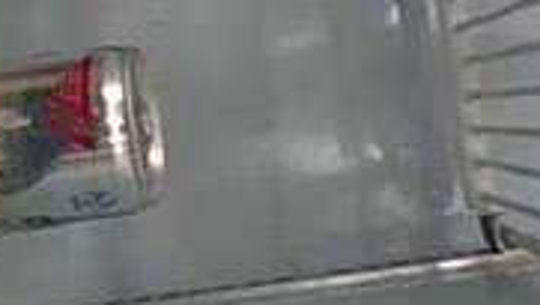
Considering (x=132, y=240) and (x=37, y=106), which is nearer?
(x=37, y=106)

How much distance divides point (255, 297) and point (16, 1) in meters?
0.202

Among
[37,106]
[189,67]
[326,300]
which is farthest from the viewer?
[189,67]

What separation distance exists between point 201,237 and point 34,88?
0.188m

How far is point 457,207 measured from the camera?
0.353 m

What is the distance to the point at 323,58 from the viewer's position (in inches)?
13.77

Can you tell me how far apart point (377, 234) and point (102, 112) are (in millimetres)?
210

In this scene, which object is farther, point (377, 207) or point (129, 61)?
point (377, 207)

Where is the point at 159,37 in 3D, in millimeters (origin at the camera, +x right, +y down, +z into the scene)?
(-61, -63, 347)

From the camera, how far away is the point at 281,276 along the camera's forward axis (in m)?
0.353

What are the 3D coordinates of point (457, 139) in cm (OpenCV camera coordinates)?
(9.5, -0.7, 33.9)

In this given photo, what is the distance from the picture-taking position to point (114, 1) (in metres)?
0.344

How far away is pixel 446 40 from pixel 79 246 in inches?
8.77

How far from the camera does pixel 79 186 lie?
0.595 feet

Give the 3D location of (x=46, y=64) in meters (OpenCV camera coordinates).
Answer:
(-0.065, -0.026, 0.183)

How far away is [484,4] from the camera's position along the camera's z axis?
1.115 ft

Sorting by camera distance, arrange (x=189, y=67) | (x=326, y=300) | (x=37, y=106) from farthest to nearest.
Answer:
1. (x=189, y=67)
2. (x=326, y=300)
3. (x=37, y=106)

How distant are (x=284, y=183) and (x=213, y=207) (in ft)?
0.133

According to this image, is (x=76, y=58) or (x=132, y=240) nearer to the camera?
(x=76, y=58)

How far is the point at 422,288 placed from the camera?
1.016 feet

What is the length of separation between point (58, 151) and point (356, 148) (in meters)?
0.204

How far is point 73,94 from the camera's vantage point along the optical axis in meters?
0.177

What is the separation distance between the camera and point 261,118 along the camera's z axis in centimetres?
35.0
